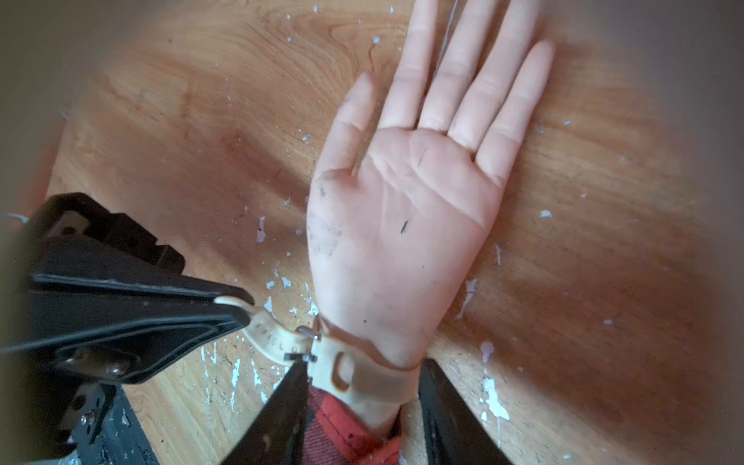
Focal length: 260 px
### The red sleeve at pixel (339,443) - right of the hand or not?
No

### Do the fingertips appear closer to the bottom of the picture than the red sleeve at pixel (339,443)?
No

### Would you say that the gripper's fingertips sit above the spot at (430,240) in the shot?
No

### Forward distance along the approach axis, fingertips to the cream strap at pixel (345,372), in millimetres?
8 millimetres

